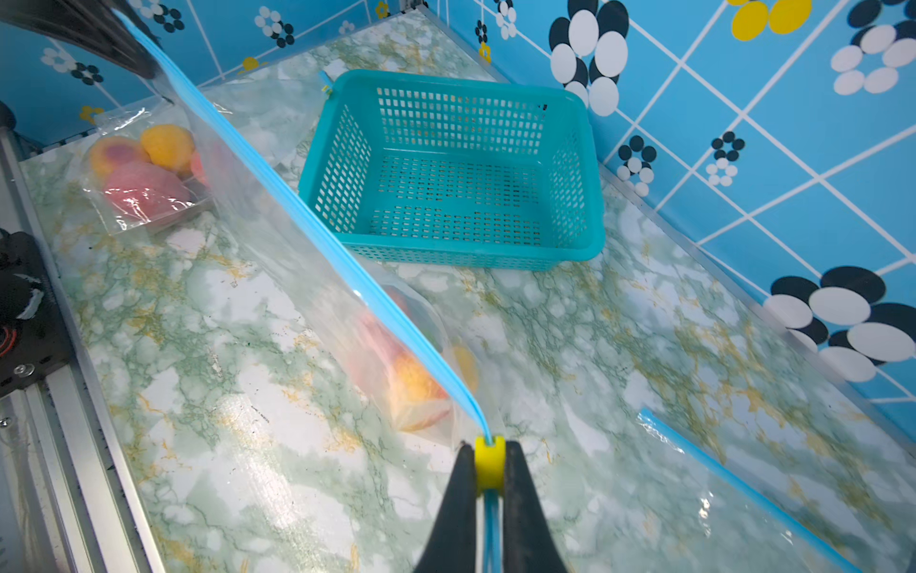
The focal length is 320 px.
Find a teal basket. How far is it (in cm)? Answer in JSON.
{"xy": [450, 172], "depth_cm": 52.8}
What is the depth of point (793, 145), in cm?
36.8
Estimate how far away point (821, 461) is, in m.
0.403
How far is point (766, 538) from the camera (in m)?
0.361
